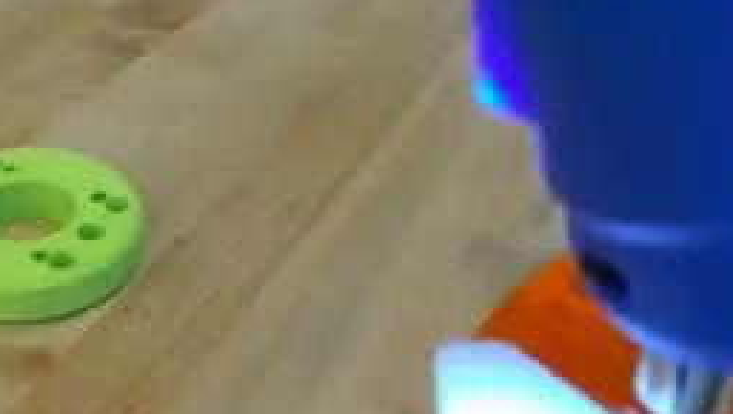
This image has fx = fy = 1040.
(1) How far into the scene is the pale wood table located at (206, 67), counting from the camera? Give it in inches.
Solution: Roughly 21.4 inches from the viewpoint.
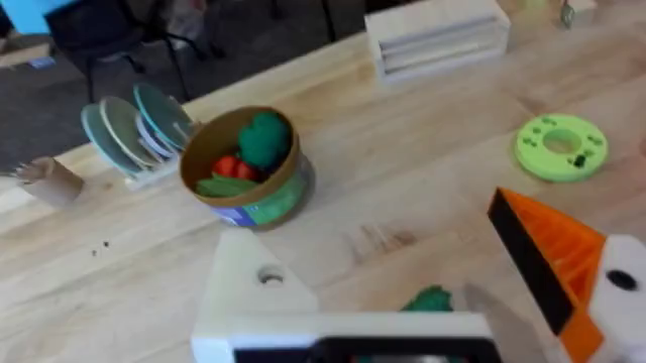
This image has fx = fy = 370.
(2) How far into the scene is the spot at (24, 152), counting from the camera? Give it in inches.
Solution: Roughly 89.3 inches from the viewpoint.
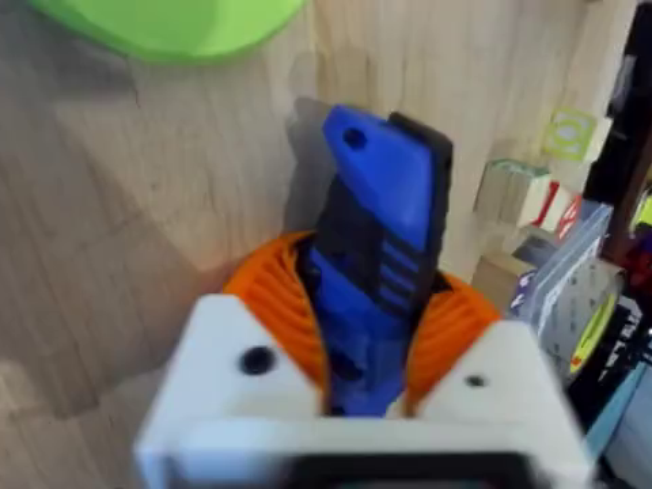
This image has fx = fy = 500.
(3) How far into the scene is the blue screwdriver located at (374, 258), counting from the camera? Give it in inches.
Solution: Roughly 6.7 inches from the viewpoint.
